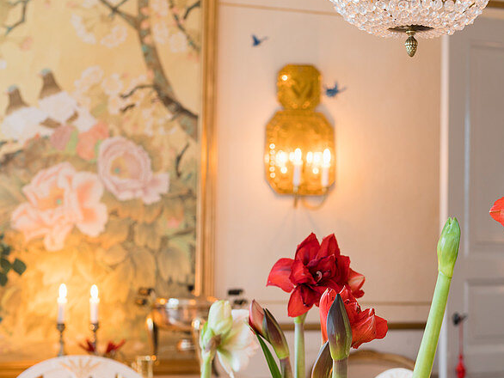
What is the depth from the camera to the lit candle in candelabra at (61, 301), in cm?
350.6
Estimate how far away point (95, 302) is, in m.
3.469
